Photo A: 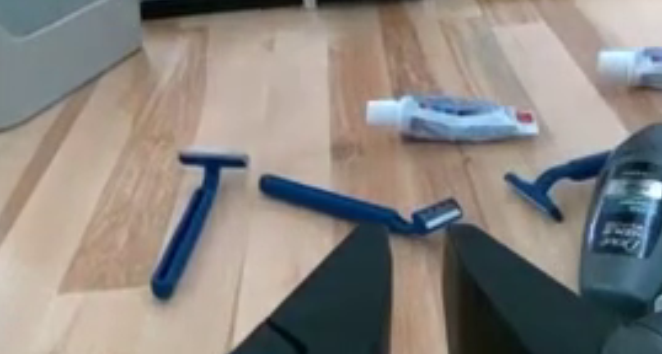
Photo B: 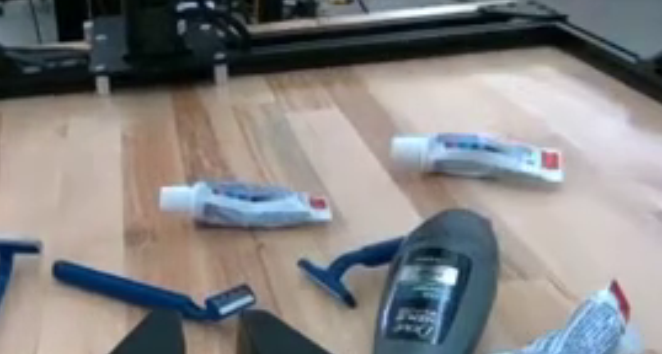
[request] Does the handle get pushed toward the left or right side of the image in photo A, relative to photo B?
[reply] right
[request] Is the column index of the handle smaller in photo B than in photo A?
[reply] yes
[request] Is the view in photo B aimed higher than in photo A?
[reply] yes
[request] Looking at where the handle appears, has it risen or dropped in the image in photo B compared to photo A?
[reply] dropped
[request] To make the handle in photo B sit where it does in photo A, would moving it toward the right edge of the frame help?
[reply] yes
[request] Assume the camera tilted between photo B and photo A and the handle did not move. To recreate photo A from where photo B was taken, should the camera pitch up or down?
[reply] down
